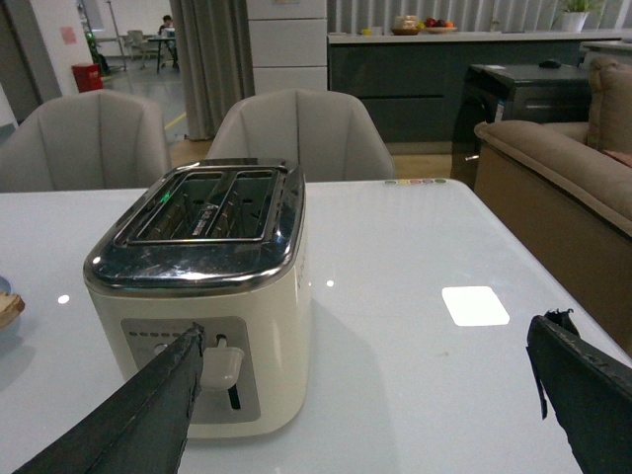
To be level with the toaster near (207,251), the gripper must still advance 154 mm.
Lining my fingers up with the toaster takes a sideways move of 84 mm to the left.
